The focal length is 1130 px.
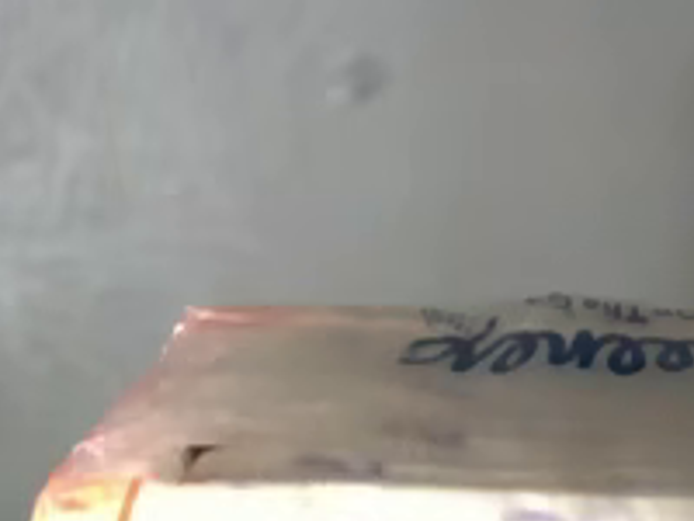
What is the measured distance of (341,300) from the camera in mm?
208

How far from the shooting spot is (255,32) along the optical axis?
0.654ft

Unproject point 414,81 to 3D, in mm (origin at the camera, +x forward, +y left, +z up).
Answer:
(198, -12, 30)

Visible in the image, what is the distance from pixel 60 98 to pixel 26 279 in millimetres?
33

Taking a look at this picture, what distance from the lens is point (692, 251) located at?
19.9cm

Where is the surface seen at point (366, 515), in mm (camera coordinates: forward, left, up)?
(60, -1, -14)

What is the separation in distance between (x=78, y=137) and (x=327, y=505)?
0.512ft

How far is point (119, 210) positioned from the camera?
0.687ft

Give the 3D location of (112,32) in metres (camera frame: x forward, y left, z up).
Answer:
(0.202, 0.037, 0.037)

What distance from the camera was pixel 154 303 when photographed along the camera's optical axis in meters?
0.213

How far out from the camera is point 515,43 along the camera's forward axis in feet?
0.637

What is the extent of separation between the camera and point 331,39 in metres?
0.198

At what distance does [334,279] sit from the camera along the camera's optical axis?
208mm

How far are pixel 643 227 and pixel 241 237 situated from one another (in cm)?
7.2

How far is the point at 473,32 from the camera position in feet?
0.639
